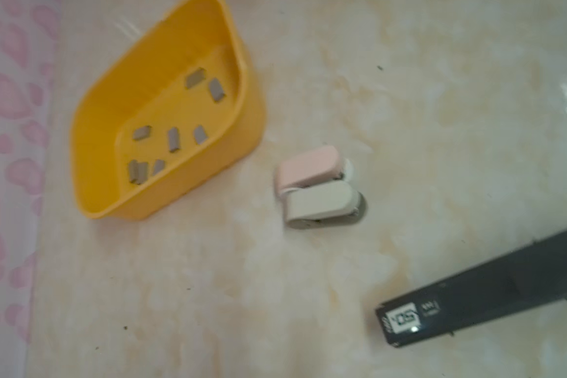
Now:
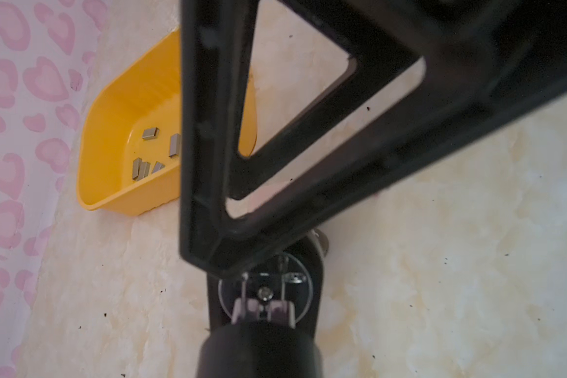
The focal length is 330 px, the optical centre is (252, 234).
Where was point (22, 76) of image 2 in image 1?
out of view
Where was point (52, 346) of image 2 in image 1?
[65, 376]
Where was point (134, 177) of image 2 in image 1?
[132, 180]
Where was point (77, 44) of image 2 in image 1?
[32, 56]
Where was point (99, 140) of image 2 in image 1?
[88, 146]
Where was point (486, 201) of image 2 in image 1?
[516, 131]
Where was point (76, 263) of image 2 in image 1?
[77, 283]
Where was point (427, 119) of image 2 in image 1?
moved
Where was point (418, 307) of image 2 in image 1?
[471, 241]
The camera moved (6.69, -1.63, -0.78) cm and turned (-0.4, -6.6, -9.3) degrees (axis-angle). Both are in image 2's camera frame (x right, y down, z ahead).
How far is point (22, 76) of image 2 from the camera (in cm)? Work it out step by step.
Same point in image 1: out of view, so can't triangulate
Depth by eye ≈ 57.2 cm
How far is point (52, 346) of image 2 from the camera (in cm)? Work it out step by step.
Same point in image 1: (65, 376)
Lens distortion: small, but non-square pixels can throw off triangulation
Depth by eye ≈ 47.6 cm
